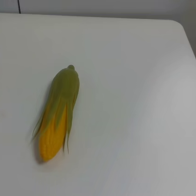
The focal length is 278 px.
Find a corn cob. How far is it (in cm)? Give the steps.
Location: (59, 113)
Edge pixels: (42, 110), (72, 116)
Size in pixels = sqrt((72 - 42)^2 + (116 - 110)^2) = 31 px
True size: about 4.9 cm
Depth = focal length * true size / size in pixels = 278 * 4.9 / 31 = 43.9 cm
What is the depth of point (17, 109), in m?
0.47
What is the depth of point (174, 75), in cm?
56.0
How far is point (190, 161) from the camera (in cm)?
43.6
